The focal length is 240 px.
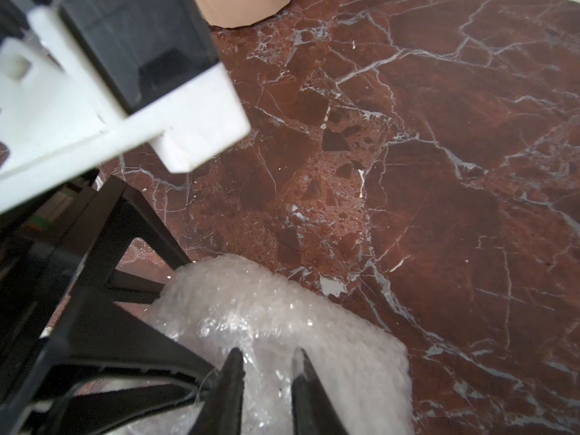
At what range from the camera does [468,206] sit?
21.3 centimetres

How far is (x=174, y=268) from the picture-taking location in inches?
5.44

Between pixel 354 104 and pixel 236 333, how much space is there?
0.236 meters

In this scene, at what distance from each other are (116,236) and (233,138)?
93mm

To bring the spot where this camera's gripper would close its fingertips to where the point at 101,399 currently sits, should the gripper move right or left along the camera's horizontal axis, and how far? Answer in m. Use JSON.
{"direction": "left", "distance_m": 0.066}

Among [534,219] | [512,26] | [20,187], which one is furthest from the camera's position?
[512,26]

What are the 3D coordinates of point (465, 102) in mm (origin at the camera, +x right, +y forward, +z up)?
(163, 249, 100)

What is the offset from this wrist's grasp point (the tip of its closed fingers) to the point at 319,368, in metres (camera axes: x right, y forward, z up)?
(0.021, 0.010, -0.008)

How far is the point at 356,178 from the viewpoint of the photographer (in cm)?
23.0

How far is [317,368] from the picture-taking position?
0.104 metres

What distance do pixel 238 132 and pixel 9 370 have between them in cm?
8.7

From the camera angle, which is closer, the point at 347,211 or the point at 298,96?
the point at 347,211

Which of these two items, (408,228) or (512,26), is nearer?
(408,228)

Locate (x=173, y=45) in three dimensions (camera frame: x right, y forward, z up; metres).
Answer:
(-0.030, 0.061, 0.042)

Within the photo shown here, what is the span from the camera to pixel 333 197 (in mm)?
225

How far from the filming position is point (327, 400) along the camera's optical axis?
0.069 m

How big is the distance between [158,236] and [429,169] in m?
0.222

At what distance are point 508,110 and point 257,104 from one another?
9.28 inches

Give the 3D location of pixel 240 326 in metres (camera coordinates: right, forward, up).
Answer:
(-0.024, 0.113, -0.048)

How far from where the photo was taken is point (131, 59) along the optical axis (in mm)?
58

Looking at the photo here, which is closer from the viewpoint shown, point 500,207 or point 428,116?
point 500,207

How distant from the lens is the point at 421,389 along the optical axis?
17.1cm

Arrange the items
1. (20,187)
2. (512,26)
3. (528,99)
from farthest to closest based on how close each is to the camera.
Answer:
(512,26), (528,99), (20,187)

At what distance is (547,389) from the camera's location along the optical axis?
0.167 m

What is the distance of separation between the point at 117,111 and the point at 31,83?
2.8cm

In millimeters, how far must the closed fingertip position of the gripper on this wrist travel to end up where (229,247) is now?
132

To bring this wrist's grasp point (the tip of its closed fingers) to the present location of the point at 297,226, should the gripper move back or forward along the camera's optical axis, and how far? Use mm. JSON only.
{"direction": "forward", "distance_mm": 123}
